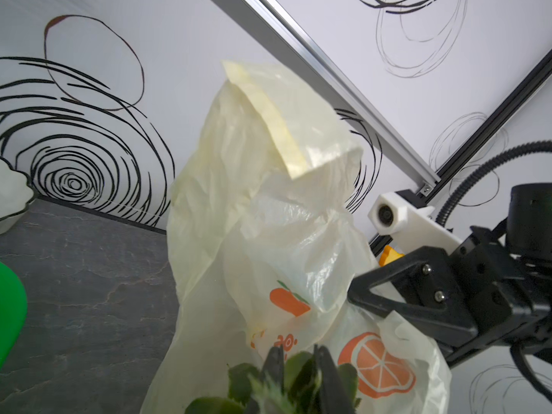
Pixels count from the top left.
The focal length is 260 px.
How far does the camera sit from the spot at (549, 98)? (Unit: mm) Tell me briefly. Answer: About 593mm from the camera.
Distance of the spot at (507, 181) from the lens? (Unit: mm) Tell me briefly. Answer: Maybe 608mm.
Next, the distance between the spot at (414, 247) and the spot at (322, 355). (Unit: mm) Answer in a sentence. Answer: That's roughly 190mm.
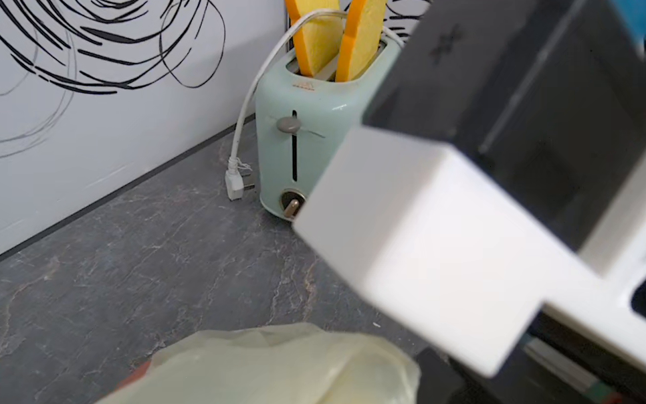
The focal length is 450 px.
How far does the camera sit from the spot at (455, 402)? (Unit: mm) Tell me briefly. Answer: About 118mm from the camera.
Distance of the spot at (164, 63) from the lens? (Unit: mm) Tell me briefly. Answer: Maybe 665mm.
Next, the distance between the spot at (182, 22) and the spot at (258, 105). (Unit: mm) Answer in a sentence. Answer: That's roughly 251mm.
